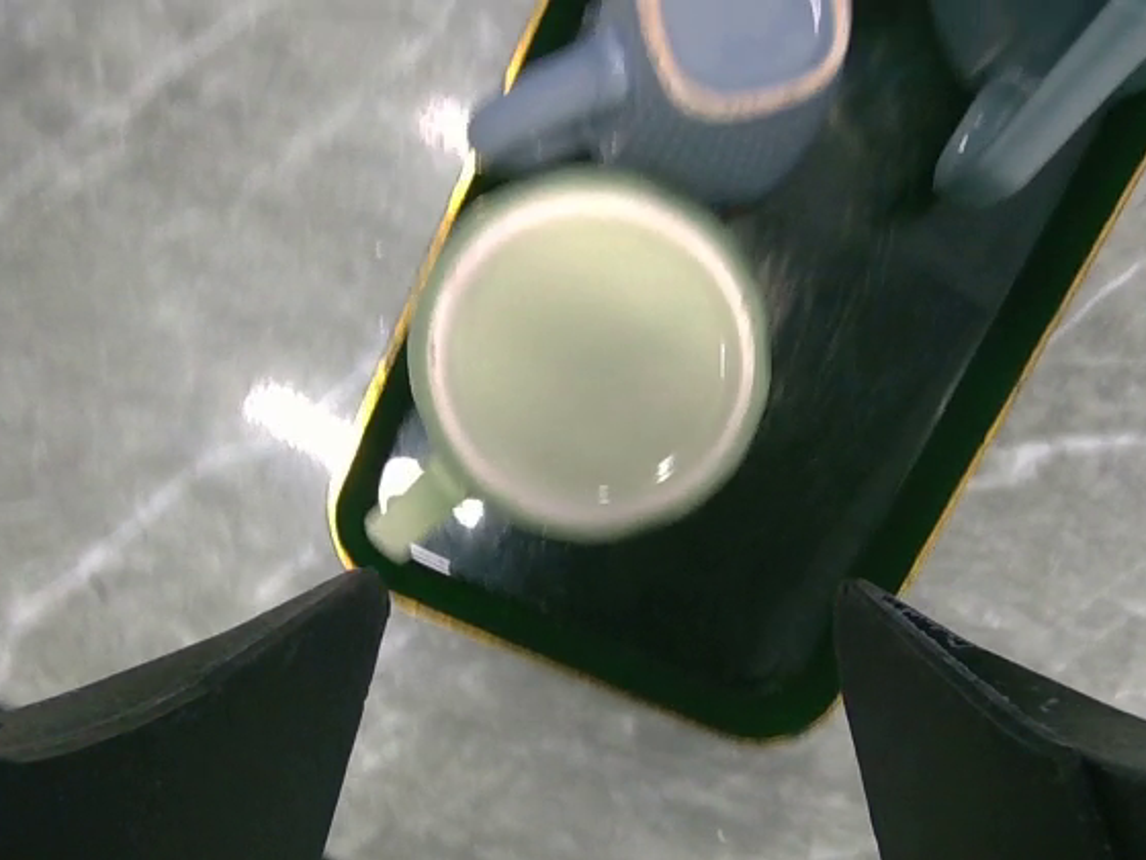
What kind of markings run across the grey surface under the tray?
Pale, marble-like veins

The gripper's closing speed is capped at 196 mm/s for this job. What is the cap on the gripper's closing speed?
196 mm/s

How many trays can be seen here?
Just one

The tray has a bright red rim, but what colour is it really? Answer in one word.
Gold

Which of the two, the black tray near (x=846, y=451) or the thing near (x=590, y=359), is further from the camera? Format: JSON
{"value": "black tray"}

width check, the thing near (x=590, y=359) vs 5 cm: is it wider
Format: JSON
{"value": true}

